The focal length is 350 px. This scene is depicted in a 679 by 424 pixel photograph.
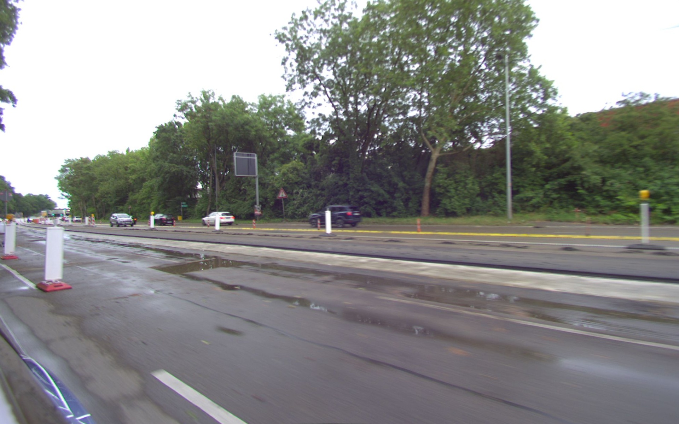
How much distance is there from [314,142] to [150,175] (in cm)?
4095

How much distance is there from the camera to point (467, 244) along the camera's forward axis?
12.4 metres

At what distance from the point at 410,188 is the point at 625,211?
13.7 meters

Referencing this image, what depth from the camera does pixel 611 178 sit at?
66.2 ft

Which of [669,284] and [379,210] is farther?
[379,210]

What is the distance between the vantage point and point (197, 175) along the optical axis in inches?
2192

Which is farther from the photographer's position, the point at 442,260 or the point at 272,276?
the point at 272,276

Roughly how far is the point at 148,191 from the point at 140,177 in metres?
5.25

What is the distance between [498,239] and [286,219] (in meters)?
26.2

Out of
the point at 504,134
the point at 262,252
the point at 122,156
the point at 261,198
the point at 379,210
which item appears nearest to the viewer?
the point at 262,252

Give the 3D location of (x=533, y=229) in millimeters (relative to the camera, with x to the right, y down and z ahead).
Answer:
(10798, 986, 19098)

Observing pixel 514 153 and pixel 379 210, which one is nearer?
pixel 514 153

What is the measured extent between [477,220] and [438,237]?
7962 mm

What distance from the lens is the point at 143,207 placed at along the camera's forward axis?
218 ft

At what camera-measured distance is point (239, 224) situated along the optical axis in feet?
132

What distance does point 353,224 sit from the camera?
82.4 ft

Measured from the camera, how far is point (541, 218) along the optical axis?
2089cm

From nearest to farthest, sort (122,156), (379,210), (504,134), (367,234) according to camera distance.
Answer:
(367,234)
(504,134)
(379,210)
(122,156)

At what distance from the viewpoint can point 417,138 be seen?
96.2 ft

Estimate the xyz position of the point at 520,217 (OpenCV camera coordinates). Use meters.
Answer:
(11.62, 0.40, 22.01)

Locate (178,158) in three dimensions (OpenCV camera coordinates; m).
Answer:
(-23.36, -7.58, 52.76)

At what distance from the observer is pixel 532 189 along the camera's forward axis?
22.8 meters

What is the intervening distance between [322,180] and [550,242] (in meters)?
25.5
